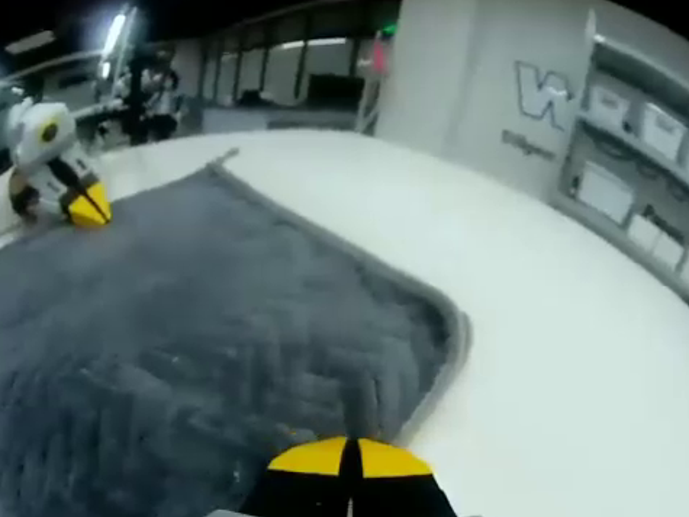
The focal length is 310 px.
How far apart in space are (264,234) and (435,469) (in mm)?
213

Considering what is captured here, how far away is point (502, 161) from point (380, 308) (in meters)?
2.473

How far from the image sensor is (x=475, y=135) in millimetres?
2242

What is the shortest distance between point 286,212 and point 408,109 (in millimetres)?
2535

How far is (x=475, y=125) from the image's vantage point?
221.4 cm

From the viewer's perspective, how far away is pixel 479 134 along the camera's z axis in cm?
221.5

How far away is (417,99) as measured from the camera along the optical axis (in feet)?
7.618

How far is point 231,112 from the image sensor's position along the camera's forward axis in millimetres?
2050

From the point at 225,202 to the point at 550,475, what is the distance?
34.6 centimetres

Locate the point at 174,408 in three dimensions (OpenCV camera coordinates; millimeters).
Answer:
(-70, 59, 100)

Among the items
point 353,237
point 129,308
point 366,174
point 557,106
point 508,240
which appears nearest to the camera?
point 129,308

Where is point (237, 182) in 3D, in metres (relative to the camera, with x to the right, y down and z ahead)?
(-0.127, -0.094, 0.345)

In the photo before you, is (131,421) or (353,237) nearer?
(131,421)

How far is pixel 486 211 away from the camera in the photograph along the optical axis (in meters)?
0.479

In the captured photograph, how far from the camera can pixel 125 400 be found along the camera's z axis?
95 millimetres

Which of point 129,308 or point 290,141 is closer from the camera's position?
point 129,308

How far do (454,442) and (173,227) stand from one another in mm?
267

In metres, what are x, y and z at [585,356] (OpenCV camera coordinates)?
(0.202, 0.073, 0.189)

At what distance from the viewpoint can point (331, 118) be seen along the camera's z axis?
2.427 meters

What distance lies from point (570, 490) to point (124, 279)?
0.301 metres

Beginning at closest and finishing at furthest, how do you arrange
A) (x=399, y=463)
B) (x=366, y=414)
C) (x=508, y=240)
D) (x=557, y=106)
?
1. (x=399, y=463)
2. (x=366, y=414)
3. (x=508, y=240)
4. (x=557, y=106)

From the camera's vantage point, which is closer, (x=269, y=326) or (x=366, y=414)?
(x=366, y=414)

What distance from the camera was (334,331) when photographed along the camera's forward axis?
0.164 meters
